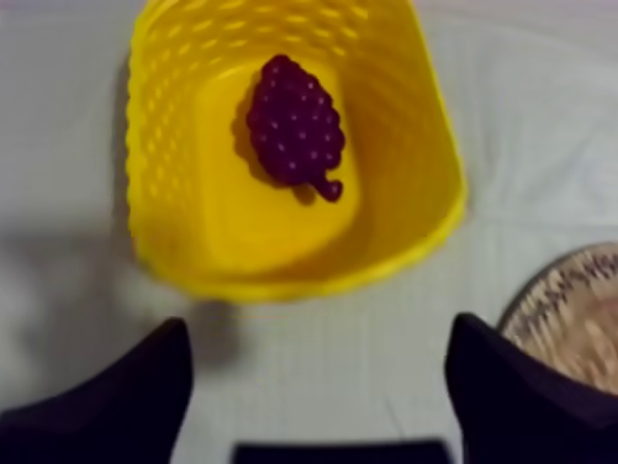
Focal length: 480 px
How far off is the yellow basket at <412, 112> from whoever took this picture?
The yellow basket at <412, 112> appears at a camera distance of 311 mm.

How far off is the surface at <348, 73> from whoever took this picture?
The surface at <348, 73> appears at a camera distance of 389 mm.

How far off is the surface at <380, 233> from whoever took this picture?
The surface at <380, 233> appears at a camera distance of 359 mm.

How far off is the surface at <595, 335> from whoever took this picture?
The surface at <595, 335> appears at a camera distance of 365 mm.

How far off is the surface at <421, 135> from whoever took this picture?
The surface at <421, 135> appears at a camera distance of 304 mm.

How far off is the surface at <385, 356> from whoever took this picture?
The surface at <385, 356> appears at a camera distance of 352 mm.

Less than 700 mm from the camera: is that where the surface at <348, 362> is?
Yes.

